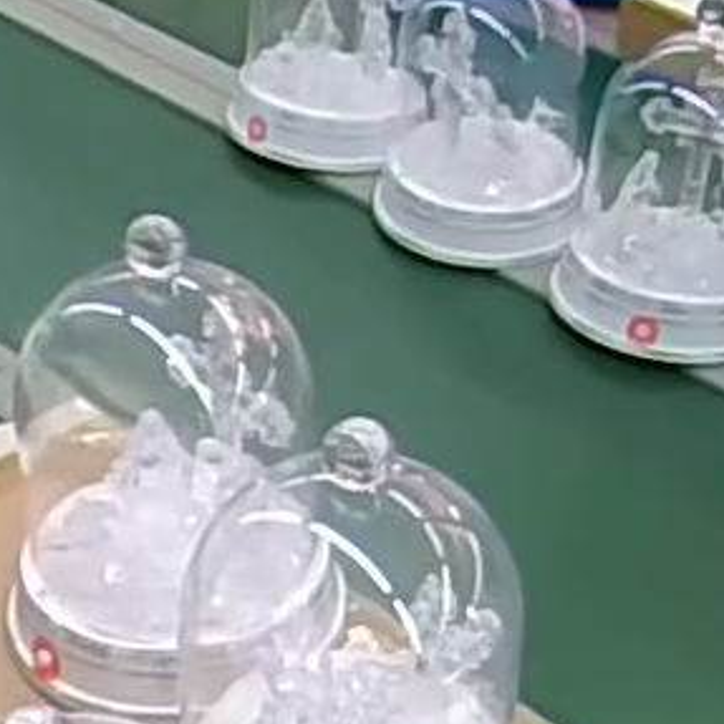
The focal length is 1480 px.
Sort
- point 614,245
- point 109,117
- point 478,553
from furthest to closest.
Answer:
point 109,117, point 614,245, point 478,553

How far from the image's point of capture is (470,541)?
0.55m

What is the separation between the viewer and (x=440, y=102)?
1.06 m

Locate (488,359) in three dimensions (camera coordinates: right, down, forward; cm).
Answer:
(9.4, -0.2, 109.5)

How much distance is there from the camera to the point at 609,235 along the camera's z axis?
0.99 m

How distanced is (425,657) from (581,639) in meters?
0.65

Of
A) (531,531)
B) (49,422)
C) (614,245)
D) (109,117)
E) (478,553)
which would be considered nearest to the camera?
(478,553)

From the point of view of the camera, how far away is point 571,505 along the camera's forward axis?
43.48 inches

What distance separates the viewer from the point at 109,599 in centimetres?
68.6

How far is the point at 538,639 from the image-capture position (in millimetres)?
1160

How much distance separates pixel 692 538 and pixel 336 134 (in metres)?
0.40

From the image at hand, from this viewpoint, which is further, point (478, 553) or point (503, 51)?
point (503, 51)

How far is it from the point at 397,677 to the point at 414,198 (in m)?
0.57

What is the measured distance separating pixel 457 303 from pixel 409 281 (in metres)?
0.04

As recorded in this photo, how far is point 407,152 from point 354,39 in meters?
0.16

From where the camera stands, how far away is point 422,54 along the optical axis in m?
1.04

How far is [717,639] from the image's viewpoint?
1.06 meters

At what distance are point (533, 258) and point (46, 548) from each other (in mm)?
462

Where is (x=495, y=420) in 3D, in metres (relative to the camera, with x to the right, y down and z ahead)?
(0.101, 0.044, 1.115)

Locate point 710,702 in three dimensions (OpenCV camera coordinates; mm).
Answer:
(262, 257, 1079)

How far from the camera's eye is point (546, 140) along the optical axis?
3.511 ft

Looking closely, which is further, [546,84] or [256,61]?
[256,61]

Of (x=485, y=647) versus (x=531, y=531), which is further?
(x=531, y=531)
